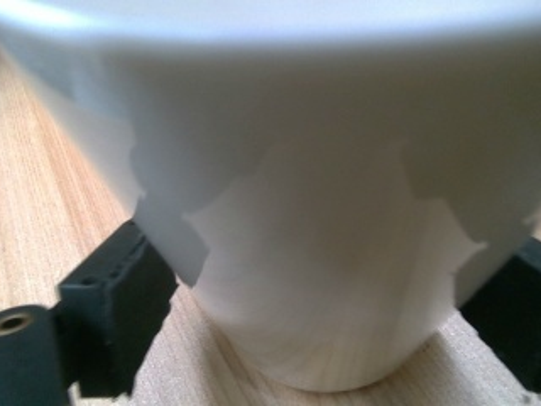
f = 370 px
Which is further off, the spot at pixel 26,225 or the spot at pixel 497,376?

the spot at pixel 26,225

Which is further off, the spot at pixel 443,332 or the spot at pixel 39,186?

the spot at pixel 39,186

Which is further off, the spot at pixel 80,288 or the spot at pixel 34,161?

the spot at pixel 34,161

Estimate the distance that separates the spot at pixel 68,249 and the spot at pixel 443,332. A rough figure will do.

approximately 13 centimeters

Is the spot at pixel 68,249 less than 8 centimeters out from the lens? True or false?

false

